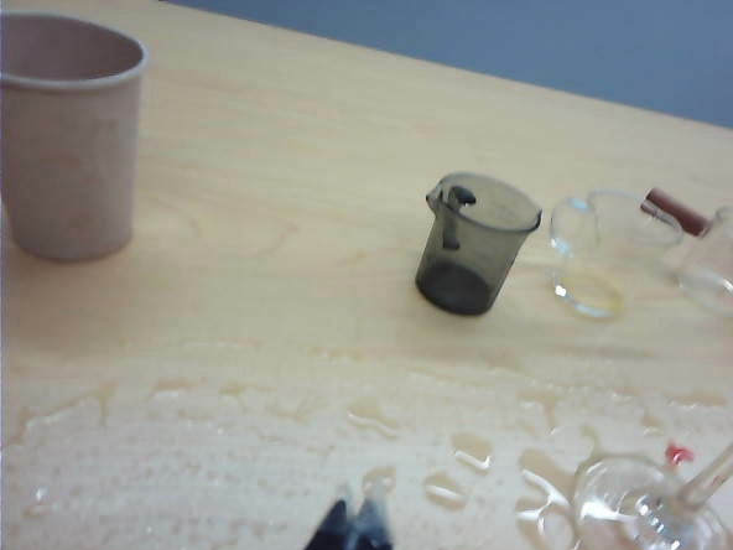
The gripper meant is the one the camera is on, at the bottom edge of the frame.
- how should u move the fingers to reach the paper cup at pixel x=66, y=135 (side, height, depth)
[inches] Answer in a sentence.
- Measured from the fingertips in the gripper frame, the paper cup at pixel x=66, y=135 lies 5.1 inches to the left, 1.0 inches up and 6.5 inches forward.
